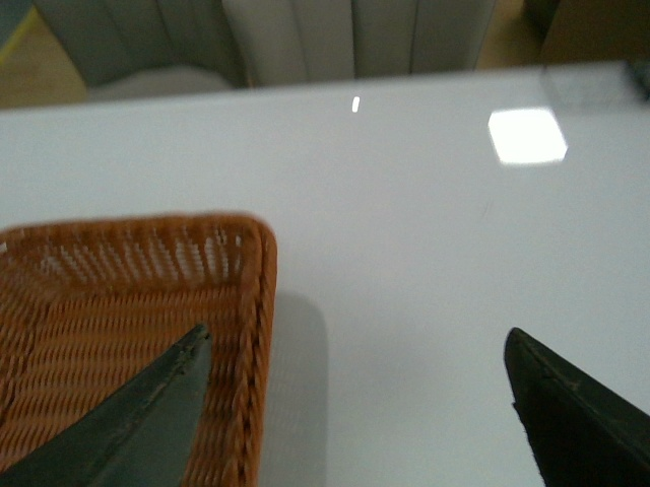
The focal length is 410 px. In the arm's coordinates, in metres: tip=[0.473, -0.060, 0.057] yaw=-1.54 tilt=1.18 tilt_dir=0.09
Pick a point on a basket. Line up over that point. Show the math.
Basket: at (100, 294)
Where the gripper would land: (377, 471)
Error right in the image ≈ -0.225 m
Error up in the image ≈ 0.131 m
Image right, in the arm's axes = (cos(yaw), sin(yaw)) = (cos(-1.54), sin(-1.54)) = (0.031, -1.000)
Image up, in the arm's axes = (-sin(yaw), cos(yaw)) = (1.000, 0.031)
Move = error right × image right + error up × image up = -0.225 × (0.031, -1.000) + 0.131 × (1.000, 0.031) = (0.124, 0.229) m
New position = tip + move = (0.473, -0.060) + (0.124, 0.229) = (0.597, 0.169) m
Distance to move = √(0.124² + 0.229²) = 0.260 m
Lined up to begin with (within 0.02 m)? 0.260 ≥ 0.02, so no
